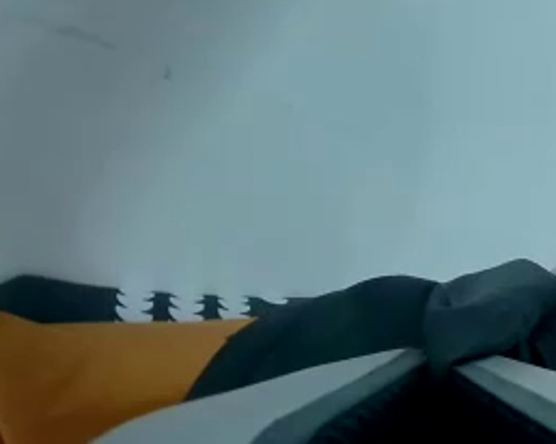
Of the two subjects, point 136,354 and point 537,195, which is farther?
point 537,195

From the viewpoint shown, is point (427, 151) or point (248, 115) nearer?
point (248, 115)

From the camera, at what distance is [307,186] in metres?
0.50

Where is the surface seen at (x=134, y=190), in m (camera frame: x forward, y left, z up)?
(0.427, 0.177, 0.036)

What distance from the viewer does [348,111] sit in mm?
471

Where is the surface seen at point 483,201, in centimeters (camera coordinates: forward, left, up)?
(67.1, -48.2, 4.5)

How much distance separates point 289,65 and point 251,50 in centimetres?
5.5

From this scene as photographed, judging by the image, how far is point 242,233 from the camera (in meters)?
0.50

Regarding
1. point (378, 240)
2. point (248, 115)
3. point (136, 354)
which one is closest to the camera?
point (136, 354)

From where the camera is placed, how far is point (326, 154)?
0.49 meters

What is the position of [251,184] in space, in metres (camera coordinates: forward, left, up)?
(0.472, 0.038, 0.051)

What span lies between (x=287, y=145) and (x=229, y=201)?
0.362 ft

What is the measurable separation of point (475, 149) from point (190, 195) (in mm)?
553

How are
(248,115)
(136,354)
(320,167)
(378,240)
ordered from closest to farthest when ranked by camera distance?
(136,354) < (248,115) < (320,167) < (378,240)

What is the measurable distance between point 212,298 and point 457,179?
0.52 meters

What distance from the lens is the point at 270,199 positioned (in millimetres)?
491

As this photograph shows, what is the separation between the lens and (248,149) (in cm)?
45.2

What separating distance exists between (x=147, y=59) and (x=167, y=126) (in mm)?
79

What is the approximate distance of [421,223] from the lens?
61.7cm

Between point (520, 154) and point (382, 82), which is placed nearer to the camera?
point (382, 82)

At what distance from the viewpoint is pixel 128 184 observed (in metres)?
0.42

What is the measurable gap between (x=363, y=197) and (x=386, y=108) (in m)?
0.15

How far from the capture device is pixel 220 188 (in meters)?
0.46
